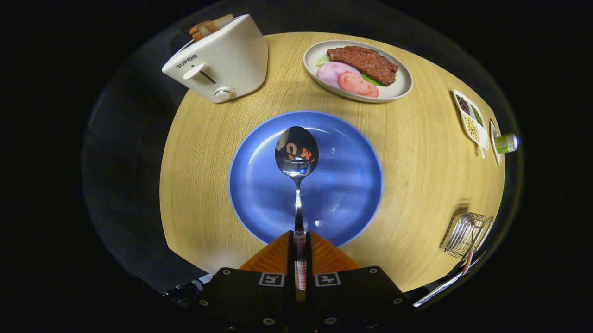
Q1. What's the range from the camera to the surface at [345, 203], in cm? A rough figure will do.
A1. 19 cm

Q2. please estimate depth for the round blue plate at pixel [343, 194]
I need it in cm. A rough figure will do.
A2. 19 cm

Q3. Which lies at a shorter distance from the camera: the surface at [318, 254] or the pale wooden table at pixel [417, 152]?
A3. the surface at [318, 254]

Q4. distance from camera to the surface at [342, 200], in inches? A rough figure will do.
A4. 8 in

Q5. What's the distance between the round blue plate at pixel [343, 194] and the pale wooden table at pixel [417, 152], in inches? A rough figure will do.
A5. 6 in

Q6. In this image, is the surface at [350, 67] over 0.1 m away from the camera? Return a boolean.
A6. true

